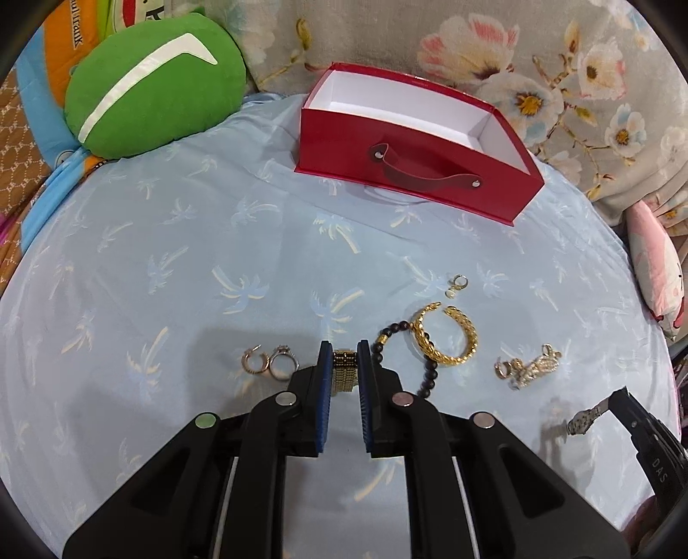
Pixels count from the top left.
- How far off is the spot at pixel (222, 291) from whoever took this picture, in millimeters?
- around 197 mm
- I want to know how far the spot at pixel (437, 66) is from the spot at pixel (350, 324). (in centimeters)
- around 50.3 cm
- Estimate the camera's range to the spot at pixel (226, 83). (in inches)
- around 13.7 in
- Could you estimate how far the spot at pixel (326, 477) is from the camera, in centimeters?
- around 13.1 cm
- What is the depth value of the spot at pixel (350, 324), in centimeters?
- around 20.1 cm
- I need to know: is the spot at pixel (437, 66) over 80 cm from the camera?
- nope
